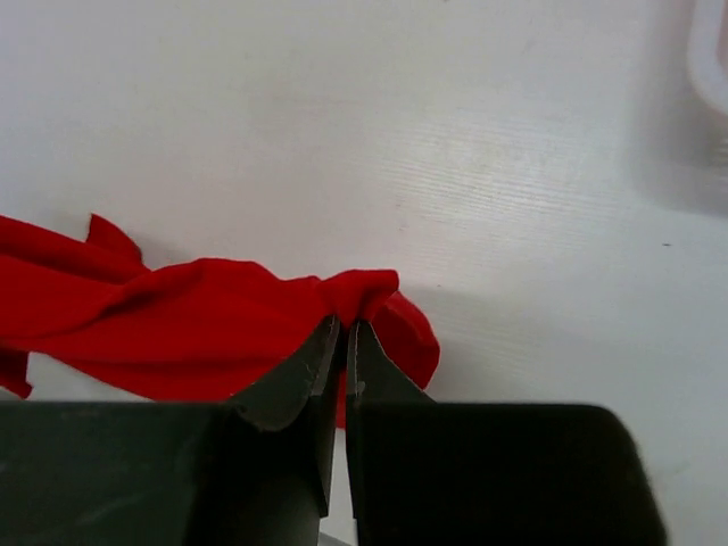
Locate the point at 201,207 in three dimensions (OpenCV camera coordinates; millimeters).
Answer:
(-164, -73, 448)

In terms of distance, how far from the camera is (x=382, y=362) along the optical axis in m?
0.103

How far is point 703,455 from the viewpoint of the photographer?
11.83 inches

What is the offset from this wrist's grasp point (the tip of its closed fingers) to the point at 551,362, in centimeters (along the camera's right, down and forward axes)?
(14.7, 4.6, 18.5)

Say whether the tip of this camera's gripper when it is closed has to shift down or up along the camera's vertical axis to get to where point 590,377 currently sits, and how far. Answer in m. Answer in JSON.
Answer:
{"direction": "down", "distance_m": 0.055}

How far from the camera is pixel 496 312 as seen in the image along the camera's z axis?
0.349m

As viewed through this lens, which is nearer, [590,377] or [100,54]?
[590,377]

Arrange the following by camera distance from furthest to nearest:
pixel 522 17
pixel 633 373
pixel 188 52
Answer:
pixel 188 52
pixel 522 17
pixel 633 373

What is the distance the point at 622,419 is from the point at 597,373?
0.117 ft

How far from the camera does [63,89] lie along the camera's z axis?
0.527 meters

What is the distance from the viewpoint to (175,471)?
32mm

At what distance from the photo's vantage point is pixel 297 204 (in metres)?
0.411

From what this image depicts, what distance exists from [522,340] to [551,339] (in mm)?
20

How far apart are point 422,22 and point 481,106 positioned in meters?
0.094

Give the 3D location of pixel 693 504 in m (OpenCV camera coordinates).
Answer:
(0.225, 0.154, 0.302)

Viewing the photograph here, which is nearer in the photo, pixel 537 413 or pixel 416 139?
pixel 537 413

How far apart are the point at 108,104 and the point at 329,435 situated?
533 millimetres

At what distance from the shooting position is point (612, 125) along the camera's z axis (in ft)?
1.069

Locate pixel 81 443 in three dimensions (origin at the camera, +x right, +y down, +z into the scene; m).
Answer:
(-0.021, 0.012, 0.033)

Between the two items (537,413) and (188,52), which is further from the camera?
(188,52)

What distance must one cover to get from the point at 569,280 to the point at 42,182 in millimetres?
590

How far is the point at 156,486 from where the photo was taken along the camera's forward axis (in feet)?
0.101

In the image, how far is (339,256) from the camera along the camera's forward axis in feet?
1.297

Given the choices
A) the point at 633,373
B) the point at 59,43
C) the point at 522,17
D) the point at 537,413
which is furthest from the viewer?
the point at 59,43

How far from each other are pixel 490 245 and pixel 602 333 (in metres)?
0.104

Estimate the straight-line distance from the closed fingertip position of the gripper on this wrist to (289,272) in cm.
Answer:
27.0

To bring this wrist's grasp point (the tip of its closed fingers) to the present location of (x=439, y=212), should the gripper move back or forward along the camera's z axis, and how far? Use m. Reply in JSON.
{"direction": "forward", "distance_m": 0.217}
